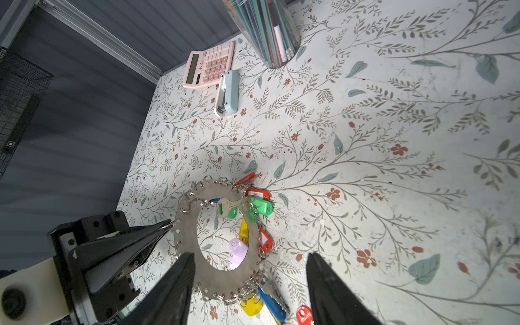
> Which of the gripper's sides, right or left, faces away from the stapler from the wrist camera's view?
right
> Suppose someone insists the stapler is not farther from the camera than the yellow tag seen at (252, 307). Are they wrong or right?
wrong
